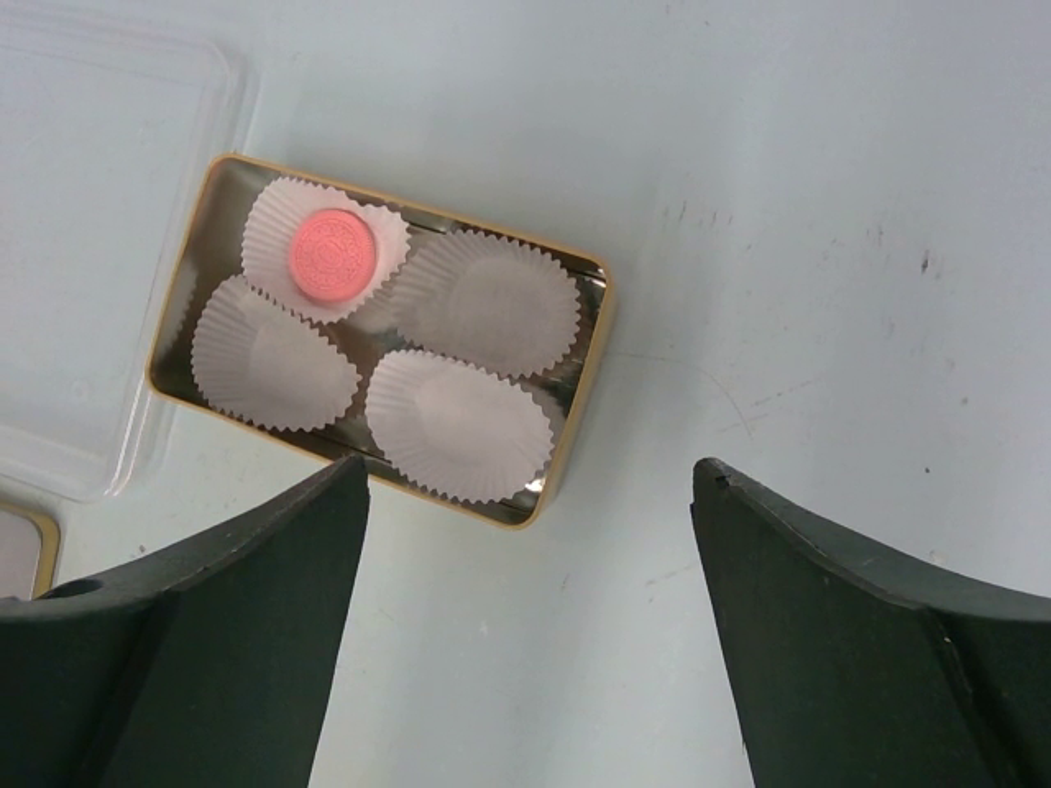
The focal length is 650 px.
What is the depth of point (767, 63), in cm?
28.7
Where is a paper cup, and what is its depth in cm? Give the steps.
Location: (468, 435)
Opposite edges: (429, 489), (480, 370)
Size in the image = √((480 - 429)² + (489 - 370)²) = 129 px
Real size ≈ 5.7 cm
Distance = focal length · real size / size in the image = 650 · 5.7 / 129 = 28.7 cm
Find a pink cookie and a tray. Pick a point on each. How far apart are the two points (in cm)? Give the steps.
Pink cookie: at (334, 245), depth ≈ 30.2 cm
Tray: at (235, 179), depth ≈ 29.3 cm
Offset across the image ≈ 5.2 cm
Depth offset = 30.2 - 29.3 = 0.9 cm
Total distance = √(offset across the image² + depth offset²) = √(5.2² + 0.9²) = 5.3 cm
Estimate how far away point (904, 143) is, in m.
0.276
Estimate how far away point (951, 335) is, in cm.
27.1
